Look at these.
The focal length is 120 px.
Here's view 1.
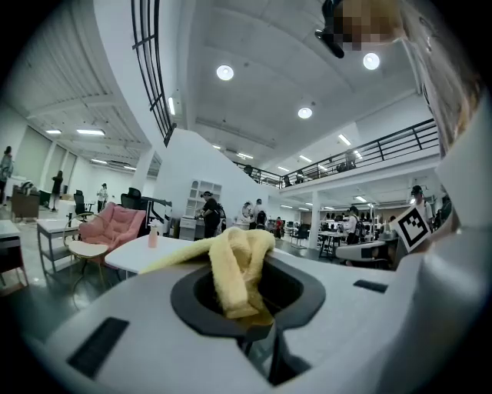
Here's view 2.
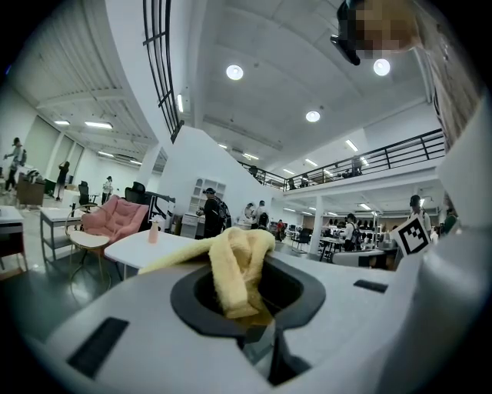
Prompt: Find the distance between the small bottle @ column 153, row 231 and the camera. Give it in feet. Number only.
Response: 2.0

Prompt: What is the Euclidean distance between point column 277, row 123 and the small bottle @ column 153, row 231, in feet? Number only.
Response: 22.8

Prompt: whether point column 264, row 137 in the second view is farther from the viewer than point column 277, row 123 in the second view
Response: yes

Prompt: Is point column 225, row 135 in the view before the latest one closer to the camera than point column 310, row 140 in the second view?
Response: no

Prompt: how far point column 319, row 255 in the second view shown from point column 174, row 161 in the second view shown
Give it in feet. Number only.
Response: 20.7

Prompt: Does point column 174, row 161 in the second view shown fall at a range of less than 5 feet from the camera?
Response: no

